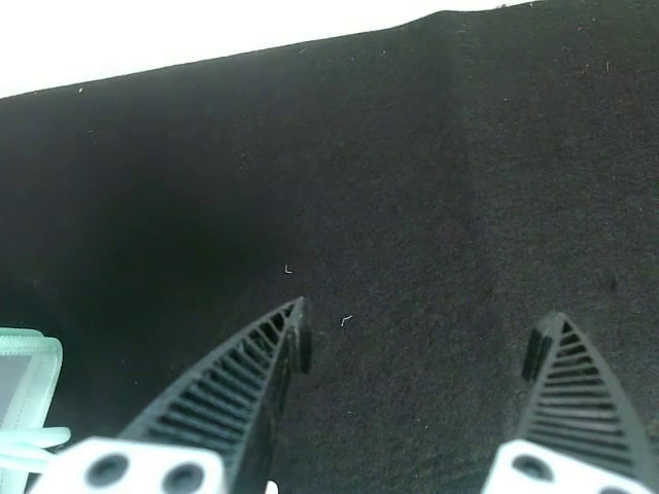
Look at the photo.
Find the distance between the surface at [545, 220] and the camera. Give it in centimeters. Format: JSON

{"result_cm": 29.7}

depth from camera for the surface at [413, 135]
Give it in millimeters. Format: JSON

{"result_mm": 330}

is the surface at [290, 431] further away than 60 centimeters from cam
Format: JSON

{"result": false}

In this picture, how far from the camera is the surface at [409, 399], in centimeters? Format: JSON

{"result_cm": 28.0}

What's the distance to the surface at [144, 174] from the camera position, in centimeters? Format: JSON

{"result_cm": 36.0}

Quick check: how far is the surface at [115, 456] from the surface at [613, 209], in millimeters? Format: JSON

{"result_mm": 307}

